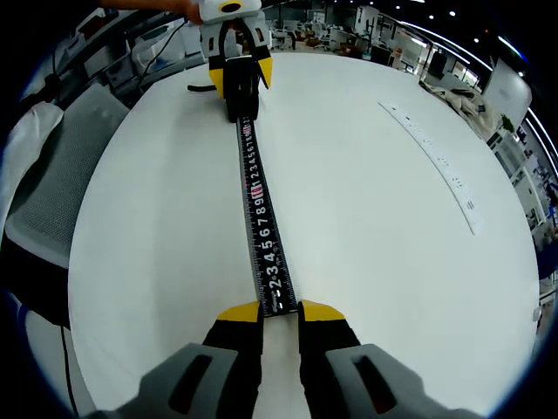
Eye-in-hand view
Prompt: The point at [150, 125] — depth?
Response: 25 cm

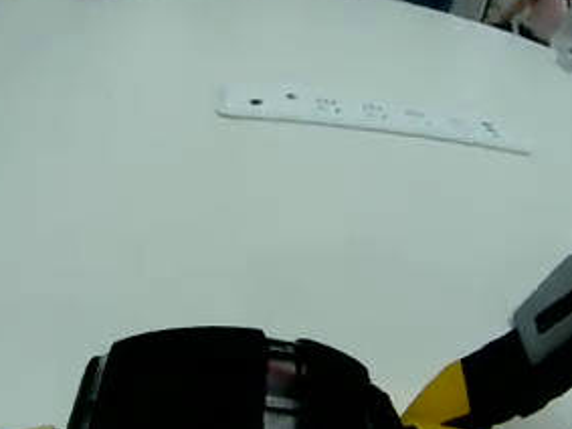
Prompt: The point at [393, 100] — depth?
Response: 40 cm

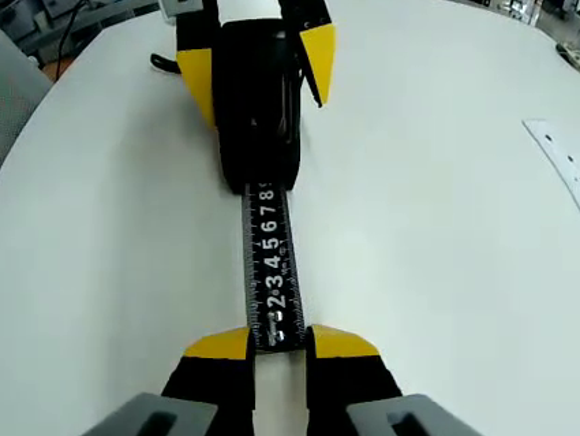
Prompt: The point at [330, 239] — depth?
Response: 16 cm

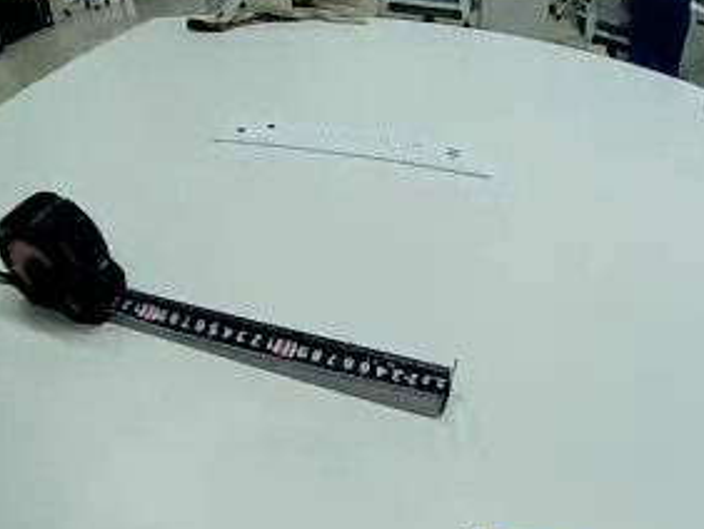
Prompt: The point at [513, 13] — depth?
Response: 289 cm

